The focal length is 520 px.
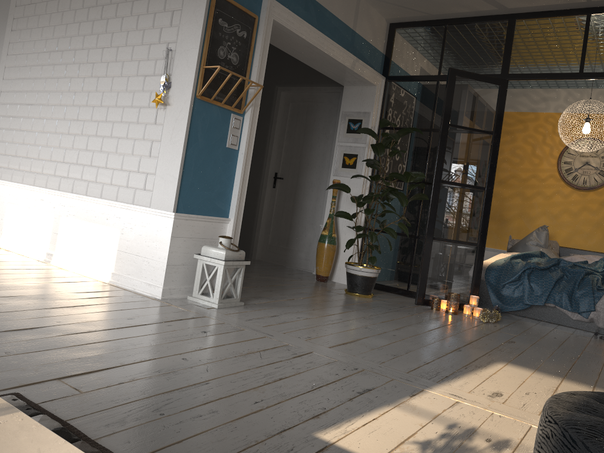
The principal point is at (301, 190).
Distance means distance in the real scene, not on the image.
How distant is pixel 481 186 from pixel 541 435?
3991mm

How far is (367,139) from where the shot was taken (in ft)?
19.0

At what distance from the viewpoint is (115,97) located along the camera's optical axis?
13.3ft

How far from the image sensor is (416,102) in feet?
18.7

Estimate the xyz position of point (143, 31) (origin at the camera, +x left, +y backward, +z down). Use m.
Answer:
(1.20, -3.95, -1.20)

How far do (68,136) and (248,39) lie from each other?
5.64 feet

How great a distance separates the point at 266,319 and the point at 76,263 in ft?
5.58

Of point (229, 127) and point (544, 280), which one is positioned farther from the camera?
point (544, 280)

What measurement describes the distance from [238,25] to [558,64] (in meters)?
3.09

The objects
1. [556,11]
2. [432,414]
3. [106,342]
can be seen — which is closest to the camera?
[432,414]

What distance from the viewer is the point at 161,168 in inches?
144

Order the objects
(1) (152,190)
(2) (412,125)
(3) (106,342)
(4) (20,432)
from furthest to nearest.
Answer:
1. (2) (412,125)
2. (1) (152,190)
3. (3) (106,342)
4. (4) (20,432)

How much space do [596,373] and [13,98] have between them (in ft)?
17.2

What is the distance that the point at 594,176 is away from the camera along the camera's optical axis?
22.9 feet

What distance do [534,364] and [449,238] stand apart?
187 centimetres

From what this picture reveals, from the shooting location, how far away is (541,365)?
3304 millimetres

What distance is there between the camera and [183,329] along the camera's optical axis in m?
2.87

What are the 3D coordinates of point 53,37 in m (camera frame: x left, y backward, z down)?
(2.21, -4.64, -1.36)

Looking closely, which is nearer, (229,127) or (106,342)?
(106,342)

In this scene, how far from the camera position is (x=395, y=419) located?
2024 millimetres

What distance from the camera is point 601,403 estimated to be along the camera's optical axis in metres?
1.51

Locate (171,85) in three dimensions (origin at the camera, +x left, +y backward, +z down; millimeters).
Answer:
(928, -3706, -746)
